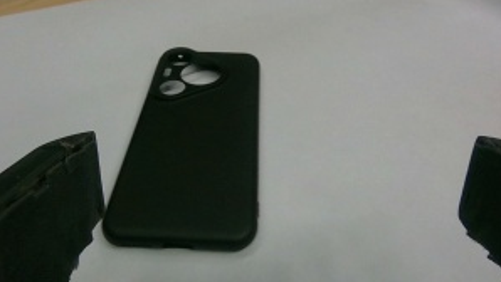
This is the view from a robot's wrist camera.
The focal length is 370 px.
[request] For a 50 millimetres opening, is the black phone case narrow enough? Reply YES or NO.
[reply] NO
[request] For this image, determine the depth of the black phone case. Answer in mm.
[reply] 213
